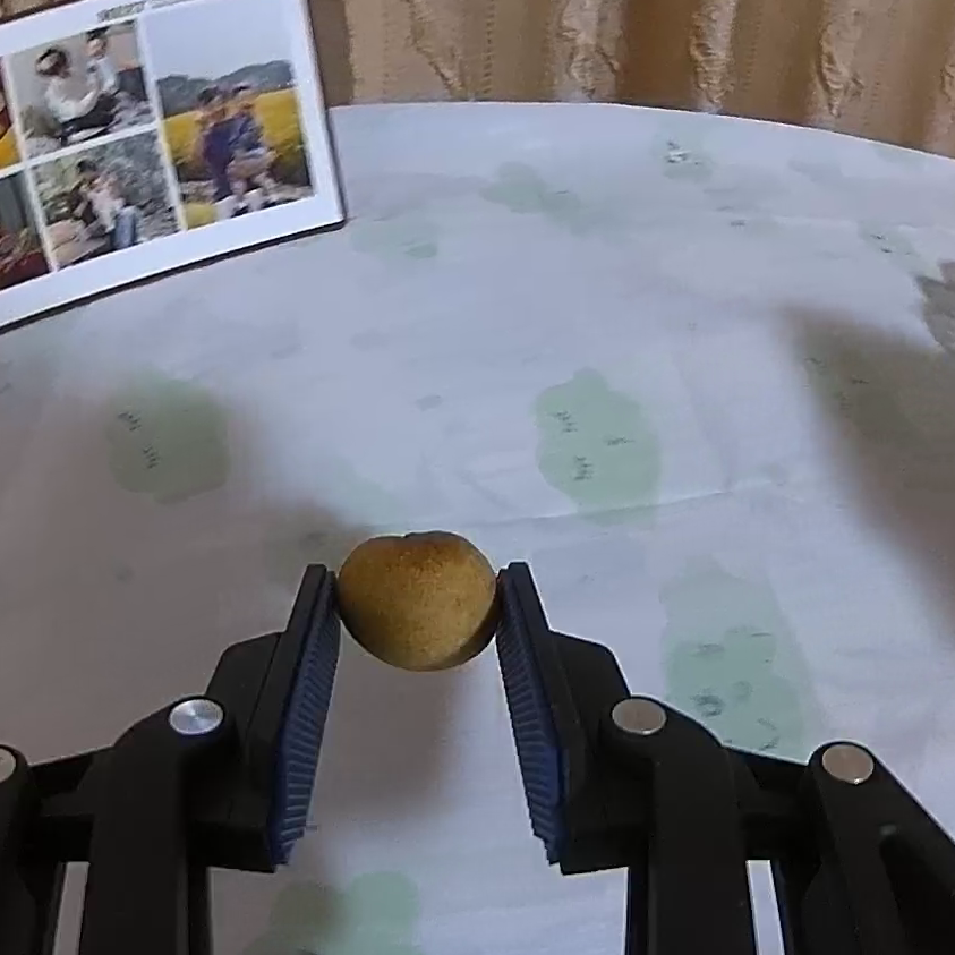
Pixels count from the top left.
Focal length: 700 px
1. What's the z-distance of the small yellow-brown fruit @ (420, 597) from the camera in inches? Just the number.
4.3
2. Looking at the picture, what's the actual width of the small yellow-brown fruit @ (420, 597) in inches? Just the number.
1.0
